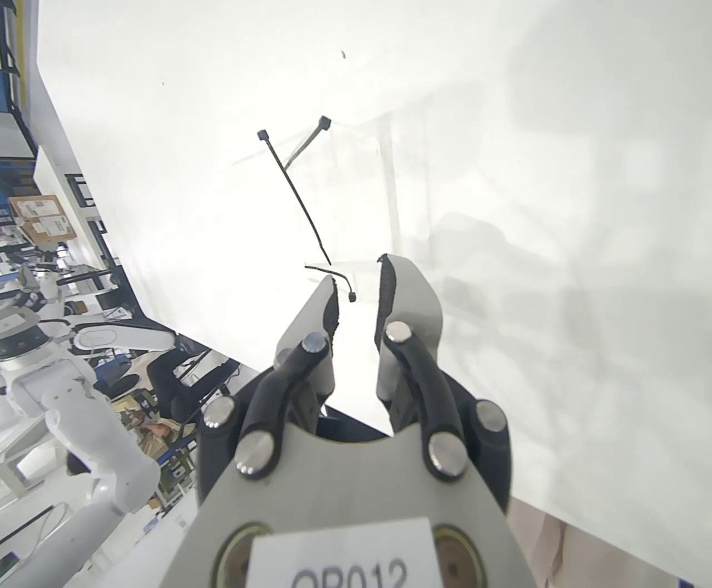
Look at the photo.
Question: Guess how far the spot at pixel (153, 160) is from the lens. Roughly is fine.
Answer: The spot at pixel (153, 160) lies at roughly 333 mm from the camera.

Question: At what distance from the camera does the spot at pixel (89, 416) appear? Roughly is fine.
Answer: The range from the camera to the spot at pixel (89, 416) is 500 mm.

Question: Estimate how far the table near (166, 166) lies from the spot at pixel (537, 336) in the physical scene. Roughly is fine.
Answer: The direct distance between the spot at pixel (537, 336) and the table near (166, 166) works out to 431 mm.

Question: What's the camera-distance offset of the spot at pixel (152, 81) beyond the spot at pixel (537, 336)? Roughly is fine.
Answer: Taking the spot at pixel (537, 336) as the reference, the spot at pixel (152, 81) is farther away by 130 mm.

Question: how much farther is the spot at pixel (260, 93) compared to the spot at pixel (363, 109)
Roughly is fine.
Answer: The depth of the spot at pixel (260, 93) minus the depth of the spot at pixel (363, 109) comes out to 41 mm.

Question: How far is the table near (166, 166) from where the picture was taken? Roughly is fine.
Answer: The camera sees the table near (166, 166) at a depth of 319 mm.

